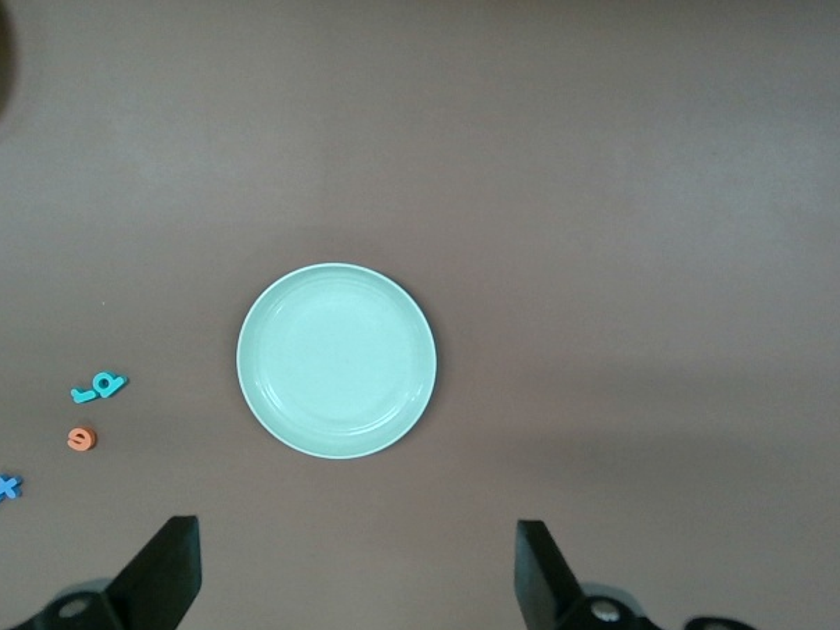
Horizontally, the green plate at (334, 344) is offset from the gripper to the left.
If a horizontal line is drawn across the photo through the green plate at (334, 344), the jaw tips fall below it.
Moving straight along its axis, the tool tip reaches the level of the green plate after 0.39 m.
